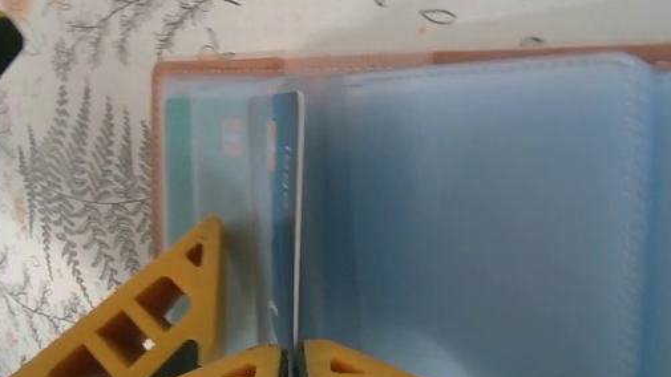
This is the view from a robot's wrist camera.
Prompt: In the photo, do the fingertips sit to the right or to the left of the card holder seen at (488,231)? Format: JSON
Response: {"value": "left"}

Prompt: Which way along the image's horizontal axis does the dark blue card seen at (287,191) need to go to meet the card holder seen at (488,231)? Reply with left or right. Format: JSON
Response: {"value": "right"}

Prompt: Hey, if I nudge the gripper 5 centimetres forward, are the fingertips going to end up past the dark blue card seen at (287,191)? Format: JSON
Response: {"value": true}

